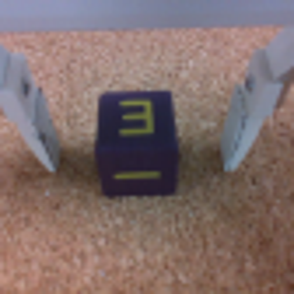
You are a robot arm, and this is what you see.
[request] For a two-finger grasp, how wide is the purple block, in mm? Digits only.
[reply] 33
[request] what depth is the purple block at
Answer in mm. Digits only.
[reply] 151
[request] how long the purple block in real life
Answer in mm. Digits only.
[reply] 46
